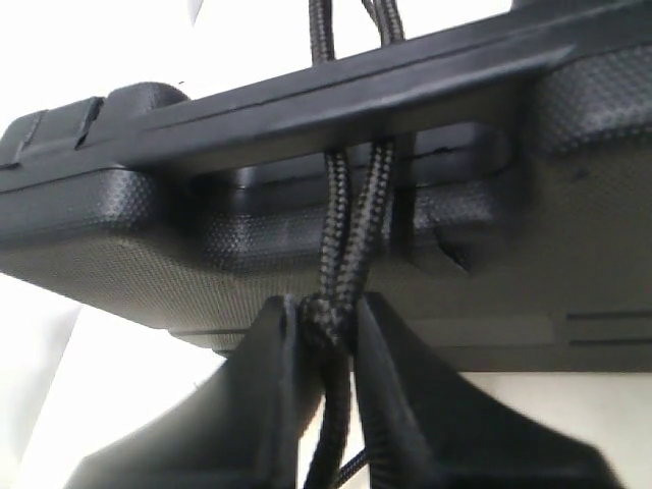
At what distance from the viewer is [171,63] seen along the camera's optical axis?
0.53 m

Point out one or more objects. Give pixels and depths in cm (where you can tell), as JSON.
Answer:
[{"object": "cord", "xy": [351, 234]}, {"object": "case handle", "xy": [336, 92], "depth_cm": 11.1}]

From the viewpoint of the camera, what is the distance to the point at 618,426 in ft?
0.81

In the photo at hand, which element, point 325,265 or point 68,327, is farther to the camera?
point 68,327

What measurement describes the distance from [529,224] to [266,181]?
0.251 feet

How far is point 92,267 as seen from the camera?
15.6cm

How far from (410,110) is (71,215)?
9.2cm

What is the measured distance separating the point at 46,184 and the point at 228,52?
39.0 cm

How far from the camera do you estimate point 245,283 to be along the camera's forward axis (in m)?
0.16

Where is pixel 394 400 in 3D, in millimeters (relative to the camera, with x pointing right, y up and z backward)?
(10, -25, -71)

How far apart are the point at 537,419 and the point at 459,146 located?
194mm

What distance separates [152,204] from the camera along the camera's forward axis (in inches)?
5.28

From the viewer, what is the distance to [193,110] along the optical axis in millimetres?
128

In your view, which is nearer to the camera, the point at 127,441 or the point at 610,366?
the point at 127,441

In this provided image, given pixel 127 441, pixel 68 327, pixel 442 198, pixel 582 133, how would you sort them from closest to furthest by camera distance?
1. pixel 127 441
2. pixel 582 133
3. pixel 442 198
4. pixel 68 327

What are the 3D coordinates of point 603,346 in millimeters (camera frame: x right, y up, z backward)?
(118, -53, -214)

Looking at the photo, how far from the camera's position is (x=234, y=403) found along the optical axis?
7.1 cm

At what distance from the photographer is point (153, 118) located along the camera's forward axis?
5.26 inches
